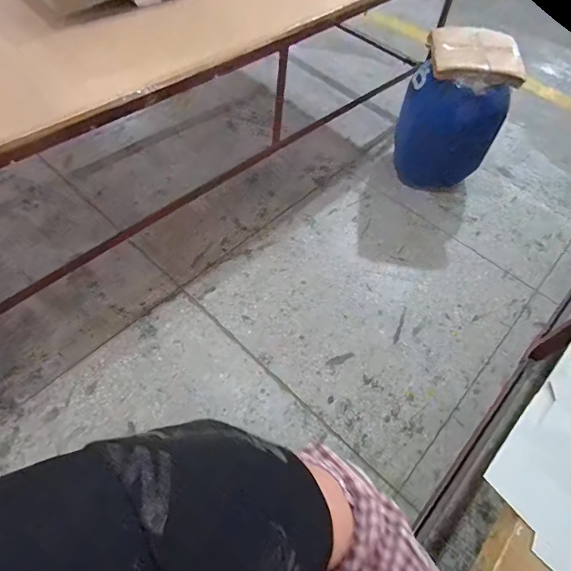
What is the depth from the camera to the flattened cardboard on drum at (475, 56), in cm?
143.3
